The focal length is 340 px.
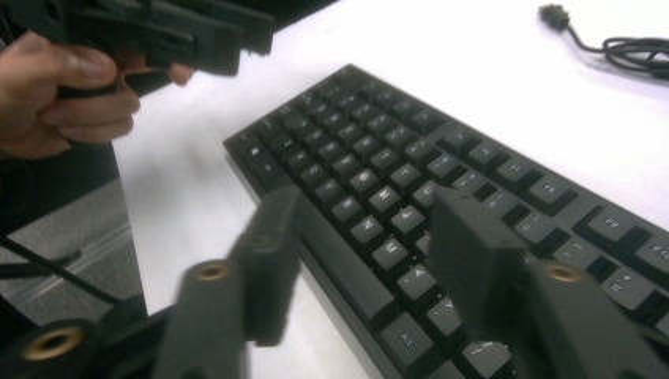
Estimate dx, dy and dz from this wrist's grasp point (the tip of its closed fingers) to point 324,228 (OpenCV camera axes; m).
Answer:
(-0.014, 0.015, 0.075)

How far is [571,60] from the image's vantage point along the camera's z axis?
0.848ft

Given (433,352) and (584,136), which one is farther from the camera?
(584,136)

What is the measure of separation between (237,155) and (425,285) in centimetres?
16.8

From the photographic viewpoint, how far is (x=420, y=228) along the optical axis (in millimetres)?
171

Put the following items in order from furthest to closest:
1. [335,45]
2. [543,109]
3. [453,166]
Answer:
[335,45] → [543,109] → [453,166]

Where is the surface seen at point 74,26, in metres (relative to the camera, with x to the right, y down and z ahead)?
(-0.115, -0.073, 0.151)

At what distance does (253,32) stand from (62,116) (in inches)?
5.16

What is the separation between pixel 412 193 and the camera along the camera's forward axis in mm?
187

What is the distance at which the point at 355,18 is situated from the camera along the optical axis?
39.9 centimetres

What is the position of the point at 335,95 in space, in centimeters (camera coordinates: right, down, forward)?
(0.1, -7.3, 26.6)

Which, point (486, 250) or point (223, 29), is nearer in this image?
point (486, 250)

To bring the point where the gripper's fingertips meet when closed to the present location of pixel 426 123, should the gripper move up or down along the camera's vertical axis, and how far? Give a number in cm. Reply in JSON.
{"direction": "up", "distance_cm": 4.8}

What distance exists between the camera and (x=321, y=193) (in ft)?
0.662

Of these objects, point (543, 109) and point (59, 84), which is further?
point (543, 109)

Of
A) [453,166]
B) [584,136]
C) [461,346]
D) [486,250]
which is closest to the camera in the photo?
[486,250]

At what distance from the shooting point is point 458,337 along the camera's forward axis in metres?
0.134

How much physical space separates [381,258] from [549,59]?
0.223m

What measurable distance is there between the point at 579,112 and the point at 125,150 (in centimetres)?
37.4

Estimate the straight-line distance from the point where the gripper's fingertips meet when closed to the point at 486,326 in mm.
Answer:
51

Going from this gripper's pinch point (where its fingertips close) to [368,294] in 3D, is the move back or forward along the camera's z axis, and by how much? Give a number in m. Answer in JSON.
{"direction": "forward", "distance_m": 0.043}

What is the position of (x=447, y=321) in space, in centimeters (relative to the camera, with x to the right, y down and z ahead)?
(4.6, 5.3, 13.8)

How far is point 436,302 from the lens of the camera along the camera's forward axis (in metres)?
0.146

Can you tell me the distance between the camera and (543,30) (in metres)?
0.293

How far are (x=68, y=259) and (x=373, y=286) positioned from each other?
1397 mm

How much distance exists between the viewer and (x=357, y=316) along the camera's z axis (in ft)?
0.505

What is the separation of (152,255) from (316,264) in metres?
0.125
